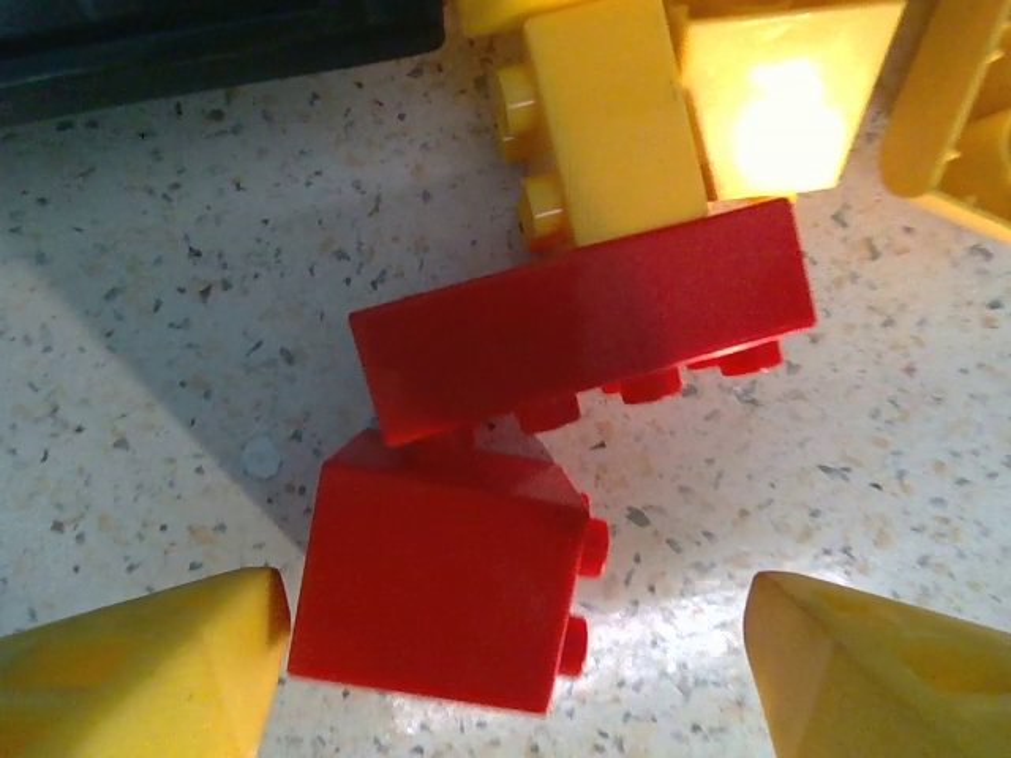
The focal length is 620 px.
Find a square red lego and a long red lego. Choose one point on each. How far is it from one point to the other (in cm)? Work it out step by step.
Square red lego: at (443, 577), depth ≈ 8.6 cm
Long red lego: at (585, 324), depth ≈ 8.4 cm
Difference across the image ≈ 4.0 cm
Depth difference = 8.6 − 8.4 = 0.2 cm
Distance = √(difference across the image² + depth difference²) = √(4.0² + 0.2²) = 4.0 cm
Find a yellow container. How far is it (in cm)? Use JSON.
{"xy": [790, 95], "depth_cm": 9.1}
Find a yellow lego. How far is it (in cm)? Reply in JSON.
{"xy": [608, 119], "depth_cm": 8.3}
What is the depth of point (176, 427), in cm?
11.4
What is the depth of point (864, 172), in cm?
11.7
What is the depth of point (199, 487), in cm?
11.5
